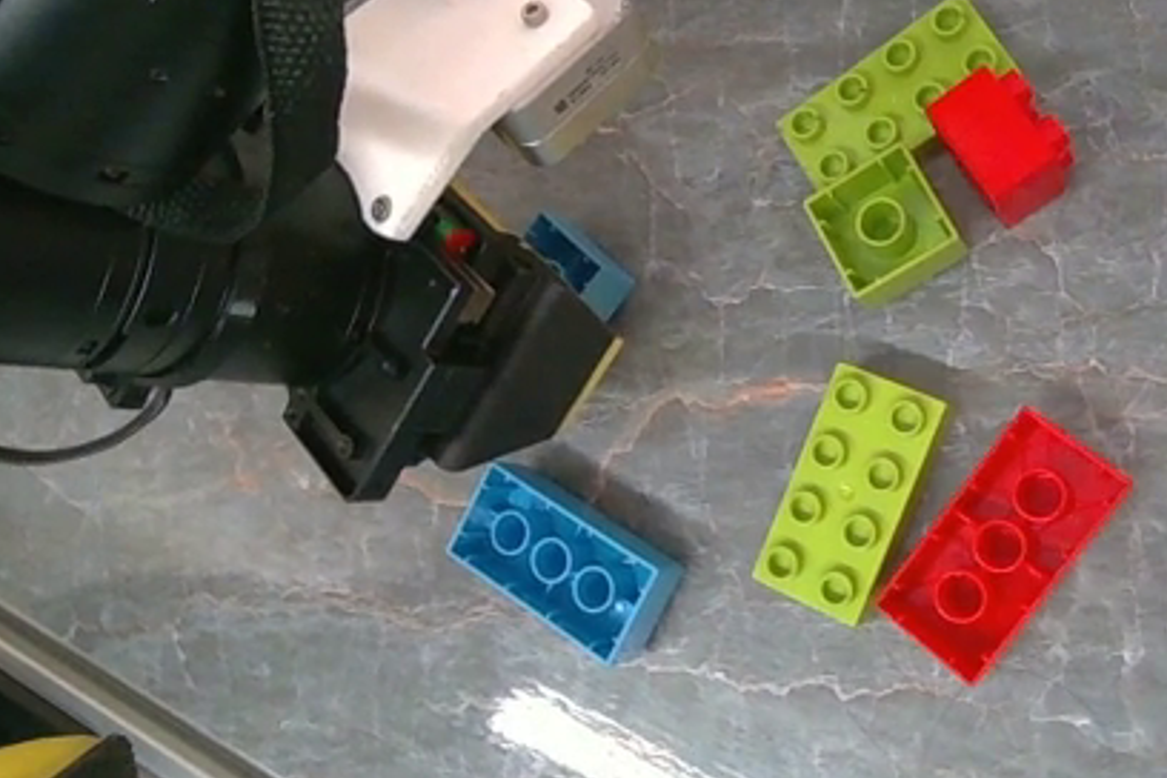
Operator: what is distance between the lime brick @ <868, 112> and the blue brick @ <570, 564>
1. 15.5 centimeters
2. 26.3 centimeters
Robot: 1.
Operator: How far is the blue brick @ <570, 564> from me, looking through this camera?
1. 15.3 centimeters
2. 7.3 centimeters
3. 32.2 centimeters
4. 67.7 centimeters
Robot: 3.
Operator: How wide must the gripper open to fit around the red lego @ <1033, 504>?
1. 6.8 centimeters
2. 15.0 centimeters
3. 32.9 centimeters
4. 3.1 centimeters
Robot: 4.
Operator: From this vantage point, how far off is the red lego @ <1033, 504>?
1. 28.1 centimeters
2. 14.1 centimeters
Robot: 1.
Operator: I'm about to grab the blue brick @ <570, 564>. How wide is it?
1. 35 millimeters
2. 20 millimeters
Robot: 1.
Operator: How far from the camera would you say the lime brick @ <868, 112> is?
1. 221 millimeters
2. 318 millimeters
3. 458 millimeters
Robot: 2.
